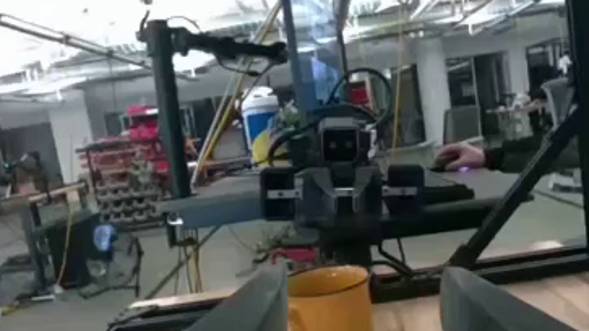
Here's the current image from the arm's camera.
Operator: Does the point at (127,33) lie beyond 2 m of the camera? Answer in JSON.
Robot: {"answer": true}
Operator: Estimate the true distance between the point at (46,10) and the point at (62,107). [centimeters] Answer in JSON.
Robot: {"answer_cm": 70.4}
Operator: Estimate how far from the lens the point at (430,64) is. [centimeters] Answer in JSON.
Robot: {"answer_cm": 400.8}
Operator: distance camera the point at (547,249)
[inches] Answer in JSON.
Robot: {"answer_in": 24.7}
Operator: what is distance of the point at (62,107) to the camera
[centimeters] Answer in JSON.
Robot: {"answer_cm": 411.8}
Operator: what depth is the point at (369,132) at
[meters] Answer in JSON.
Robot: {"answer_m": 0.574}
